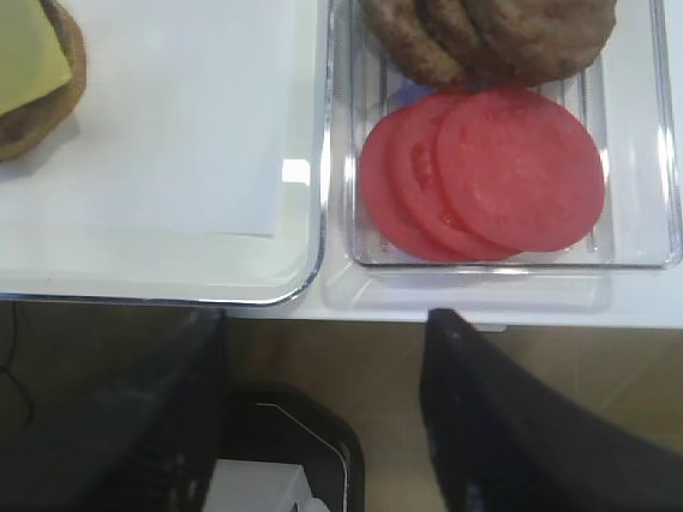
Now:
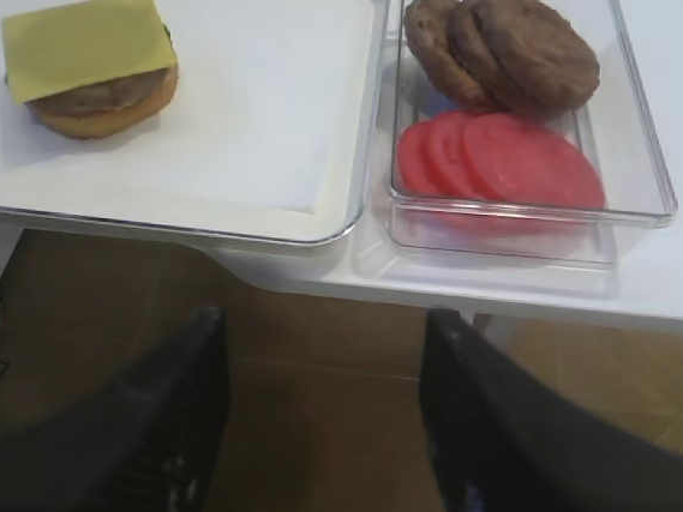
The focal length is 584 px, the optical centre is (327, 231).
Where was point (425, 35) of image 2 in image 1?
[382, 6]
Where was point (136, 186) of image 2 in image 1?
[70, 221]
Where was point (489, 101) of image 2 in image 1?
[470, 78]
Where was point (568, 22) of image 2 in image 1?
out of view
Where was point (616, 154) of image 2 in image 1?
[627, 110]
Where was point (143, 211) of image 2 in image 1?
[85, 256]
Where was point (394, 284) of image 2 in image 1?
[368, 316]
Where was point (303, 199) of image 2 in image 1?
[259, 218]
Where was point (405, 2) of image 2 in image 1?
out of view
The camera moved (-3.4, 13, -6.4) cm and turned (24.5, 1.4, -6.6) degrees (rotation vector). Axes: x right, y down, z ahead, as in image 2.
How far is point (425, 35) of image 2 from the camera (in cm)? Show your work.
Same point in image 1: (382, 6)
Lens distortion: small
With the camera's turn undone = (382, 6) rotated by (-24.5, -1.4, 6.6) degrees = (374, 272)
Parallax in y = 272 − 35 = 237 px
Pixels from centre = 272 − 231 = 41 px
Depth = (focal length × move down − pixels from centre × move ahead) ÷ parallax = (584 × 13 − 41 × (-6.4)) ÷ 237 = (7592 − (-262.4)) ÷ 237 = 7854.4 ÷ 237 = 33.1 cm
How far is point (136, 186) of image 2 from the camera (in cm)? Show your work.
Same point in image 1: (70, 221)
Lens distortion: small
With the camera's turn undone = (70, 221) rotated by (-24.5, -1.4, 6.6) degrees = (19, 451)
Parallax in y = 451 − 186 = 265 px
Pixels from centre = 451 − 231 = 220 px
Depth = (focal length × move down − pixels from centre × move ahead) ÷ parallax = (584 × 13 − 220 × (-6.4)) ÷ 265 = (7592 − (-1408)) ÷ 265 = 9000 ÷ 265 = 34.0 cm
